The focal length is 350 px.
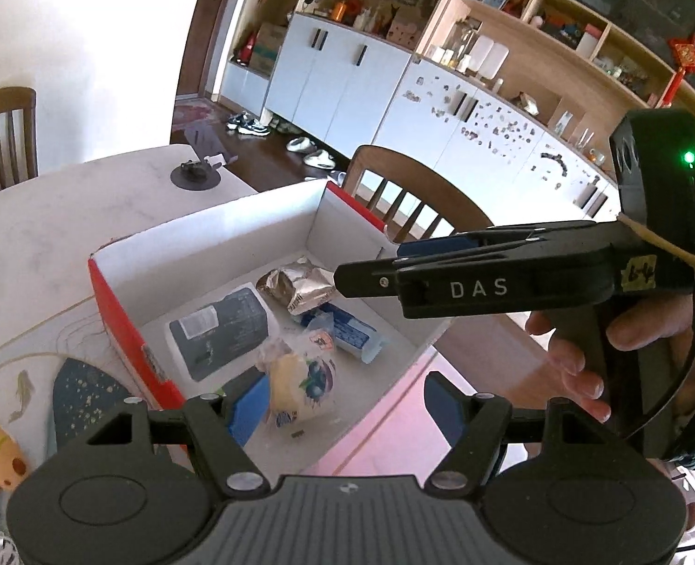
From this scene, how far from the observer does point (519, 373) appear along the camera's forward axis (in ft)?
5.27

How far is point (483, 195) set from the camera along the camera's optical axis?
1728mm

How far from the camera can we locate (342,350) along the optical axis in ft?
1.20

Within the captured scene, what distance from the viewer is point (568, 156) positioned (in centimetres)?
137.5

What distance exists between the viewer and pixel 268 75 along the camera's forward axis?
225.8cm

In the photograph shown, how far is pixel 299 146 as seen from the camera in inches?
91.98

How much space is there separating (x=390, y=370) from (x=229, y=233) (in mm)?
219

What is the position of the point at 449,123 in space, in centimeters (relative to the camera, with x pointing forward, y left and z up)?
(167.9, -54.6, 86.0)

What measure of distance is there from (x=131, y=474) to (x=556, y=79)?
2.19m

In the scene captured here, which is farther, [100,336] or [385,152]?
[385,152]

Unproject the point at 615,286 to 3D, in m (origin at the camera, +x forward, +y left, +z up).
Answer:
(0.108, -0.106, -0.001)

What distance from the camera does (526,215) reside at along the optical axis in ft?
5.35

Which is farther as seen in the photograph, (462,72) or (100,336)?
(462,72)

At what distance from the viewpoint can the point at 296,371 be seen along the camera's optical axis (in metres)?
0.27

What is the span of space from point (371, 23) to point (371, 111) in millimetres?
766

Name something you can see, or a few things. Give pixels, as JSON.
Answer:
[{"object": "red-edged white cardboard box", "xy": [118, 301]}]

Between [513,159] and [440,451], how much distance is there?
1.65 metres

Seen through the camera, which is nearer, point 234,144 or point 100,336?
point 100,336
